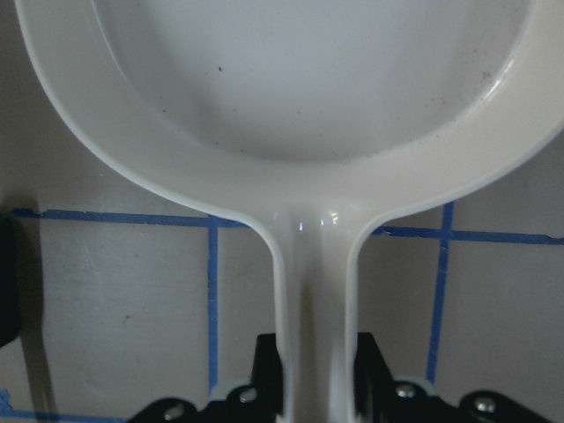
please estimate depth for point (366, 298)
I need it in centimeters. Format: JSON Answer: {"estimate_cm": 41.4}
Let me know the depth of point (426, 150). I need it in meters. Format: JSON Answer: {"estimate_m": 0.181}
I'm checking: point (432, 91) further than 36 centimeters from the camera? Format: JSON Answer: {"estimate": false}
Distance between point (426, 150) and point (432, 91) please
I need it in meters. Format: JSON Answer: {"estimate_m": 0.033}
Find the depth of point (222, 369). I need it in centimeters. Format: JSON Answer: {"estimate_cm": 43.5}
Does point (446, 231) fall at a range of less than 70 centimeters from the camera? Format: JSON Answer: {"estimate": true}
